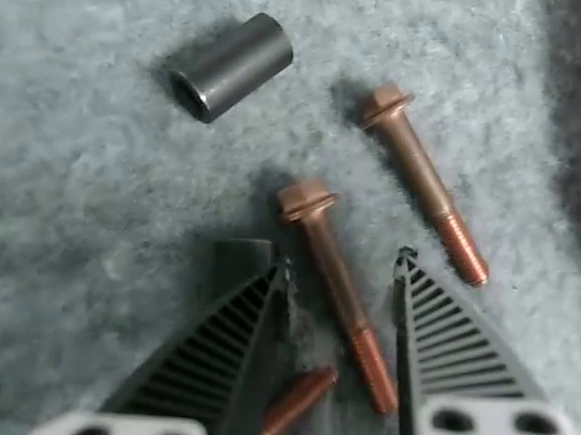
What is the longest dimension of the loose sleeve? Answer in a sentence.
I'd guess 3.7 cm.
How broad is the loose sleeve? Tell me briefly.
1.9 cm, roughly.
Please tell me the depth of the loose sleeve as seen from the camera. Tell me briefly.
Looks like 13.7 cm.
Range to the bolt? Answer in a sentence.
That's 14.2 cm.
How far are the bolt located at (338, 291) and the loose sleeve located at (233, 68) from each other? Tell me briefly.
Around 7.1 cm.
